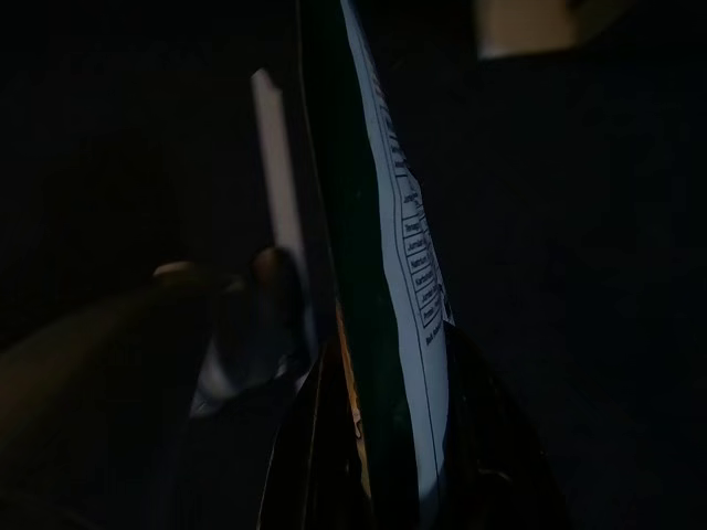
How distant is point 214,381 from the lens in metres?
0.275

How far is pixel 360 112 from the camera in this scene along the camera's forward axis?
0.246 ft

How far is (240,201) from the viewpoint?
2.050ft

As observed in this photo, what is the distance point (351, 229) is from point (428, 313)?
0.019m

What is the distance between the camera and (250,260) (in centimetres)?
62.1

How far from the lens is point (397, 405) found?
2.60 inches

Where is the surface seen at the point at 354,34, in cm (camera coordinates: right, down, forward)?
(0.0, -3.9, 7.8)

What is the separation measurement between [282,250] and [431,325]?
559 mm

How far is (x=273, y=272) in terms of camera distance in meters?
0.580

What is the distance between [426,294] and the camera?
7.6cm

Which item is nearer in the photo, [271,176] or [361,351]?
[361,351]

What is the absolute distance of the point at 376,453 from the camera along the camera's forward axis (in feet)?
0.216

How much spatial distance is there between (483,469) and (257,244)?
58.0 cm

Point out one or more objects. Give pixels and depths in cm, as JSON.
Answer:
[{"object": "green packet", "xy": [381, 288], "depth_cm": 6.9}]

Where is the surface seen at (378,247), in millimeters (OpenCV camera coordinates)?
(4, -2, 71)

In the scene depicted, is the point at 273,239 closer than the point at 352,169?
No
